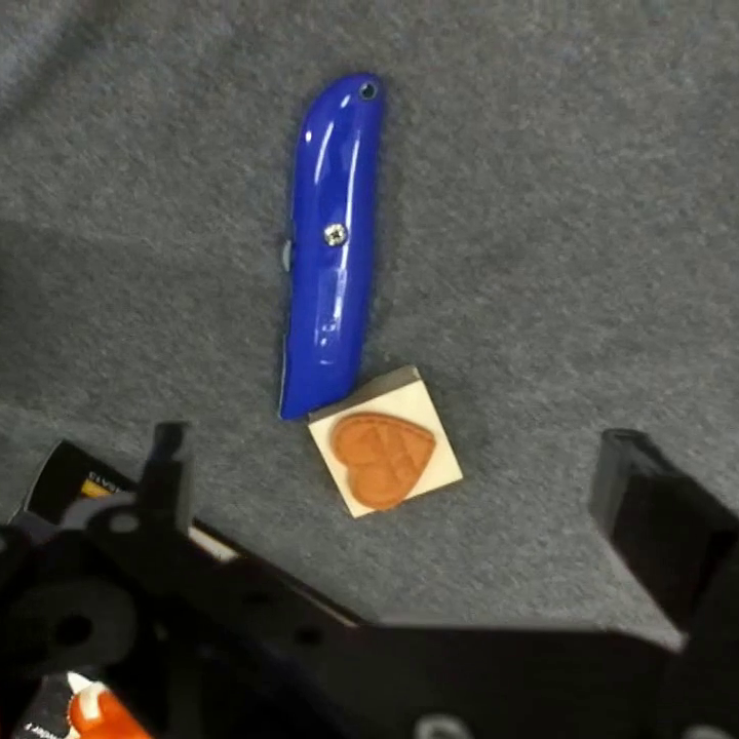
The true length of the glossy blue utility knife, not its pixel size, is thirteen centimetres.
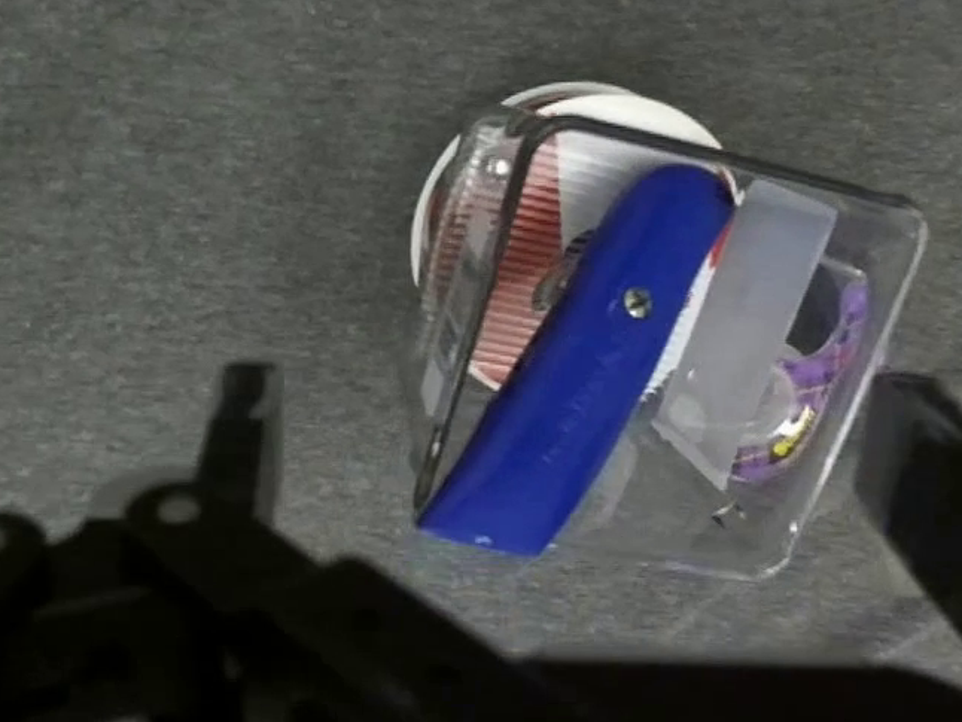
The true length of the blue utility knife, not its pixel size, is eleven centimetres.
